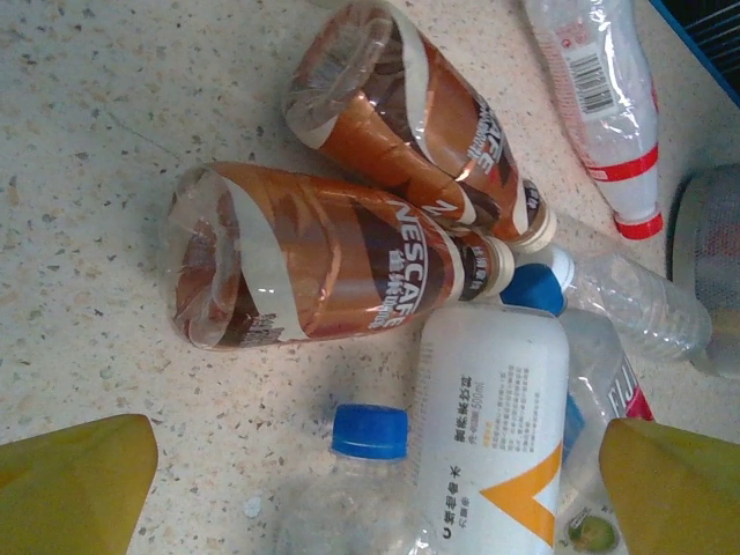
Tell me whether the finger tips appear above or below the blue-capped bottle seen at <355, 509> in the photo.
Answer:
above
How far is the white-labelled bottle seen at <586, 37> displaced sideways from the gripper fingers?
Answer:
right by 12.4 cm
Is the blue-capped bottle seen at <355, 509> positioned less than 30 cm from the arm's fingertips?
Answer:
yes
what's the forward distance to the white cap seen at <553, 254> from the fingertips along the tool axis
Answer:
about 16.7 cm
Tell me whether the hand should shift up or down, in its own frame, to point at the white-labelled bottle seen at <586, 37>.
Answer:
up
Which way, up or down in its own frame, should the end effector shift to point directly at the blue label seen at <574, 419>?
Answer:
down
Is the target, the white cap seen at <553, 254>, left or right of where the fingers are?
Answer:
right
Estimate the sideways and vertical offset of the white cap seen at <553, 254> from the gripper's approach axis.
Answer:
right by 10.0 cm and down by 3.2 cm
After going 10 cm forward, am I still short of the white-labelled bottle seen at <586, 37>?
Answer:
yes
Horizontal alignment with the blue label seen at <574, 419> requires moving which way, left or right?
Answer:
right
